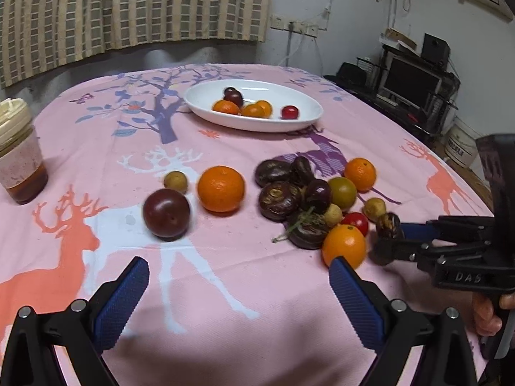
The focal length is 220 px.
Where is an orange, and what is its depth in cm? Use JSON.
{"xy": [220, 185], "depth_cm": 18.9}
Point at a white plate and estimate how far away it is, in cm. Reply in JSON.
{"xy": [204, 94], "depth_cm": 40.7}
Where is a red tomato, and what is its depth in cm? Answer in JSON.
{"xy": [356, 219], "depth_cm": 17.7}
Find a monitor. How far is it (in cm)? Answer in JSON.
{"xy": [408, 81], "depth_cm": 102.1}
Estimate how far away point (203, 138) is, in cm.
29.9
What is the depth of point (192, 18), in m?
0.766
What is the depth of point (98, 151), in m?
0.263
